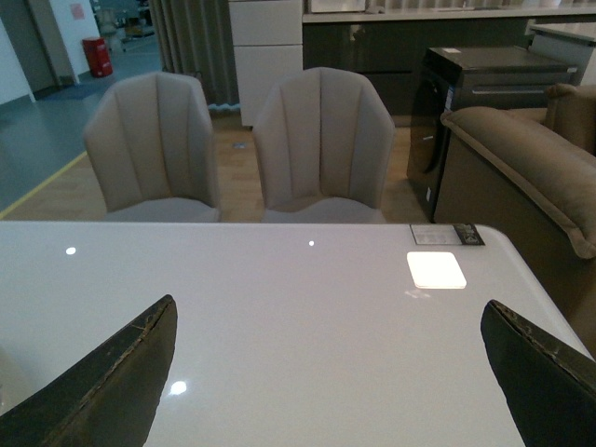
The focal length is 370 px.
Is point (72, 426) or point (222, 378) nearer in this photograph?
point (72, 426)

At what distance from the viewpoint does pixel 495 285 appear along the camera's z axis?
0.65 m

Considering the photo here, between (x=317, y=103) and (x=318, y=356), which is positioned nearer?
(x=318, y=356)

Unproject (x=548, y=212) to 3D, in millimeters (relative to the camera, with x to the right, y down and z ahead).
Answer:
(701, -43, 1028)

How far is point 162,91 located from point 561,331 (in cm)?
117.6

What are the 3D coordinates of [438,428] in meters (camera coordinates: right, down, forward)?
(0.165, 0.237, 0.433)

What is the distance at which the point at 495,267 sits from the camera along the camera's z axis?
0.69 metres

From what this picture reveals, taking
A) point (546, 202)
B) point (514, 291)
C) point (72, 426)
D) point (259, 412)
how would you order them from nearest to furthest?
point (72, 426) → point (259, 412) → point (514, 291) → point (546, 202)

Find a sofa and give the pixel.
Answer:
(531, 149)

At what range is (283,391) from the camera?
1.567 ft

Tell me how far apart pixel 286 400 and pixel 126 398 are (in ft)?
1.42

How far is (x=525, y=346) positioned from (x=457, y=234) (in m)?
0.77

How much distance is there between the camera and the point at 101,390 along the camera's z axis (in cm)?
6.8

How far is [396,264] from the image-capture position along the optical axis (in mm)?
709

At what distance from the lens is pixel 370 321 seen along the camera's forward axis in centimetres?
58.4

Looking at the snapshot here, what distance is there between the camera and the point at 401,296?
63.3cm

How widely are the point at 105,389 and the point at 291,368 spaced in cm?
47.1

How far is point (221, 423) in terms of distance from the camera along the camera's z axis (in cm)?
43.9
